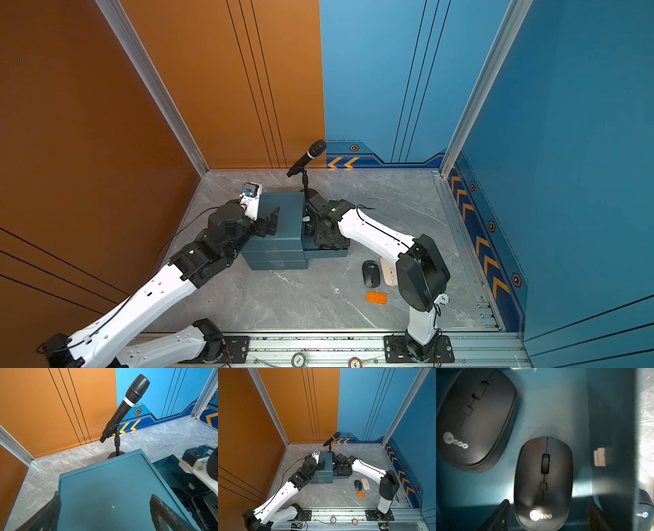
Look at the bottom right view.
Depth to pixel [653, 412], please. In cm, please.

15.8 centimetres

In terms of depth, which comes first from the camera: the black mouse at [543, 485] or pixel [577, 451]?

the black mouse at [543, 485]

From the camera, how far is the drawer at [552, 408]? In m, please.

0.109 metres

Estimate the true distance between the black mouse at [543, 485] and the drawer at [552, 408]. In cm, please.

7.3 centimetres

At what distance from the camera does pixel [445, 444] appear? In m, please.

0.092 metres

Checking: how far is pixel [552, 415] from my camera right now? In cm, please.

10.9 centimetres

